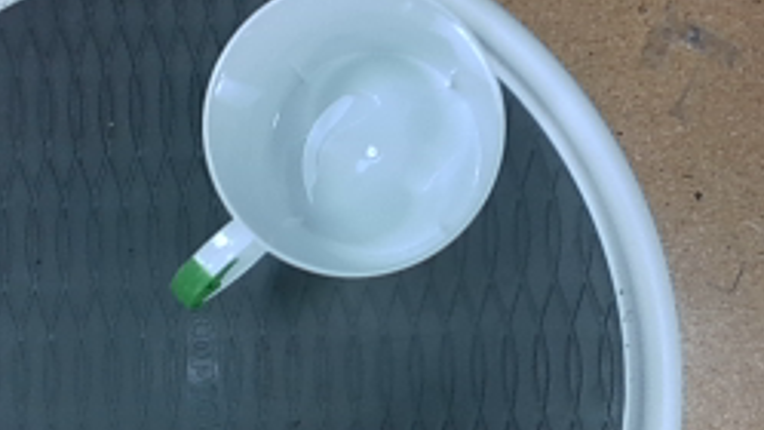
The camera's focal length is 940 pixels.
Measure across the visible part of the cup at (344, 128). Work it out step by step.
True size ~ 7.2 cm
Edges: (206, 152), (502, 102)
Size in the image = sqrt((502 - 206)**2 + (152 - 102)**2) = 300 px
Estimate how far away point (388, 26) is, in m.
0.257
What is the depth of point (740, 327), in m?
0.468
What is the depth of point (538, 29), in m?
0.479
